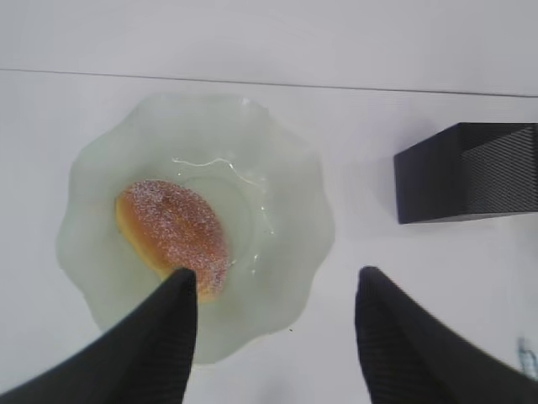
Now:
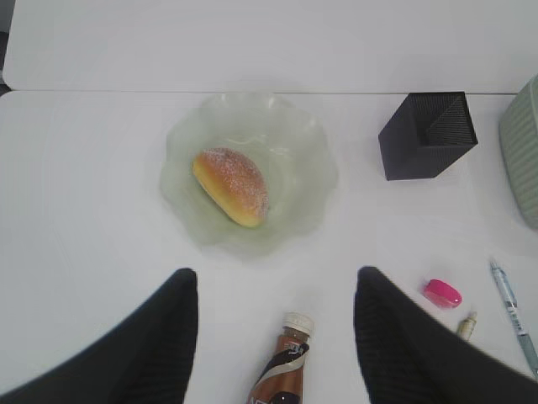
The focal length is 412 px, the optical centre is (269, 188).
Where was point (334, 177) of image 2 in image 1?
[331, 237]
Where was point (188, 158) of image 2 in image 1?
[110, 195]
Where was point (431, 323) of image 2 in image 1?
on the gripper
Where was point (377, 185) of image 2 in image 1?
[387, 230]
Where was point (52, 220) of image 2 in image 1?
out of view
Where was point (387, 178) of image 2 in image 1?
[401, 221]
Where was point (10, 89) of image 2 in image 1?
out of view
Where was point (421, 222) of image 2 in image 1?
[441, 286]
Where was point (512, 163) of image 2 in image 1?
out of view
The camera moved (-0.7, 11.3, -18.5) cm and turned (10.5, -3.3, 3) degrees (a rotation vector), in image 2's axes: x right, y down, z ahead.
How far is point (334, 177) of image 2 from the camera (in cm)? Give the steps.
Same point in image 1: (331, 237)
Lens distortion: small
Without the rotation = (331, 237) rotated by (-10.5, 3.3, -3) degrees = (363, 313)
Disparity in y = 313 - 177 = 136 px
Pixels from centre = 313 - 188 = 125 px
Depth = (focal length * move down - pixels from centre * move ahead) / disparity = (412 * 11.3 - 125 * (-18.5)) / 136 = (4655.6 - (-2312.5)) / 136 = 6968.1 / 136 = 51.2 cm
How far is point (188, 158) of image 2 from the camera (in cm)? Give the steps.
Same point in image 1: (110, 195)
Lens distortion: small
Without the rotation = (110, 195) rotated by (-10.5, 3.3, -3) degrees = (136, 278)
Disparity in y = 278 - 158 = 120 px
Pixels from centre = 278 - 188 = 90 px
Depth = (focal length * move down - pixels from centre * move ahead) / disparity = (412 * 11.3 - 90 * (-18.5)) / 120 = (4655.6 - (-1665)) / 120 = 6320.6 / 120 = 52.7 cm
